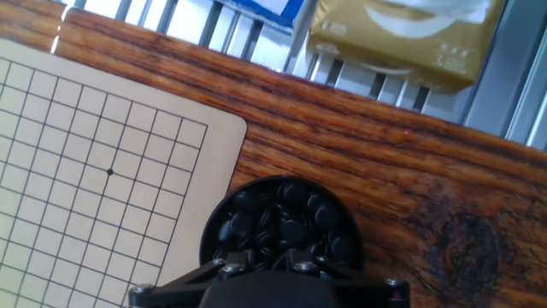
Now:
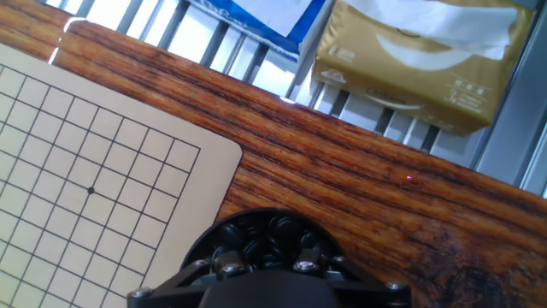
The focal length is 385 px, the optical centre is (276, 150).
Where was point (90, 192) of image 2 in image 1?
[109, 174]
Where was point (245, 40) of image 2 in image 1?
[240, 18]
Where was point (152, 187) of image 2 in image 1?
[167, 164]
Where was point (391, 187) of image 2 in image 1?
[387, 147]
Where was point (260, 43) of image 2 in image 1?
[254, 19]
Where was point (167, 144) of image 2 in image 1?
[176, 123]
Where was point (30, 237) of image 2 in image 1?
[59, 219]
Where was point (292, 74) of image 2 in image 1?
[288, 48]
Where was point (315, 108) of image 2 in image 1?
[312, 78]
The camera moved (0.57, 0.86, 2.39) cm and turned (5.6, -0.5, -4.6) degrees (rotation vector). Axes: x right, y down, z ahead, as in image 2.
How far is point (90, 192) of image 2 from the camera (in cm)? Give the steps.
Same point in image 1: (109, 174)
Lens distortion: small
Corrected for the turn = (109, 174) rotated by (-5.6, 0.5, 4.6) degrees = (109, 198)
Disparity in x = 109 - 90 = 19 px
Pixels from centre = 109 - 276 = -167 px
Depth = (focal length * move right - pixels from centre * move ahead) / disparity = (385 * 0.57 - (-167) * 2.39) / 19 = (219.45 - (-399.13)) / 19 = 618.58 / 19 = 32.6 cm
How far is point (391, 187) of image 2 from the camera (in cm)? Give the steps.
Same point in image 1: (387, 147)
Lens distortion: small
Corrected for the turn = (387, 147) rotated by (-5.6, 0.5, 4.6) degrees = (390, 194)
Disparity in y = 194 - 187 = 7 px, too small to triangulate
Depth ~ 31.6 cm
